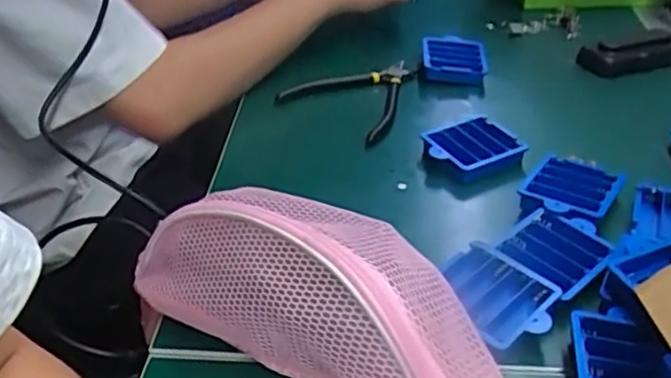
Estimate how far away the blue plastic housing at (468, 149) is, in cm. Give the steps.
Edge pixels: (421, 135), (527, 148)
Actual size across the line of sight ≈ 9.1 cm
Size in the image = √((527 − 421)² + (148 − 135)²) = 107 px
Focal length ≈ 680 px
Distance = focal length × actual size ÷ size in the image = 680 × 9.1 ÷ 107 = 57.8 cm
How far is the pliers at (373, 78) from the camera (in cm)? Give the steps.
Edge pixels: (280, 92), (381, 140)
Actual size across the line of sight ≈ 10.9 cm
Size in the image = √((381 − 280)² + (140 − 92)²) = 112 px
Distance = focal length × actual size ÷ size in the image = 680 × 10.9 ÷ 112 = 66.2 cm
